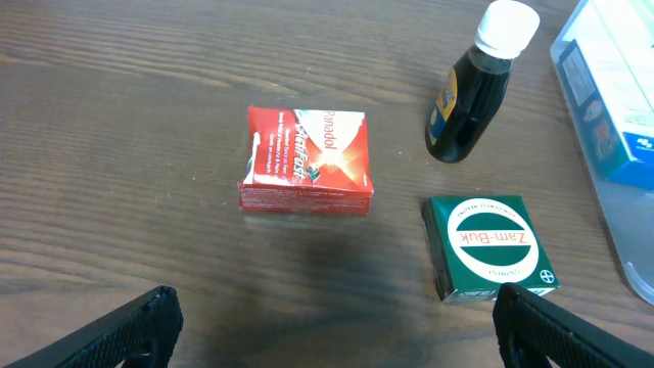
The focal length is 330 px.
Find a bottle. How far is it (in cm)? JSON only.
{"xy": [468, 101], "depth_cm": 22.1}
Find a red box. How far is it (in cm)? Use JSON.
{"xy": [308, 177], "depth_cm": 20.9}
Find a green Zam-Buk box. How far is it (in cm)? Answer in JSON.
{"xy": [486, 249], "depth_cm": 19.8}
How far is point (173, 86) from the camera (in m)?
0.291
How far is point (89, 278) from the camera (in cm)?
19.3
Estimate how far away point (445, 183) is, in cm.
25.5
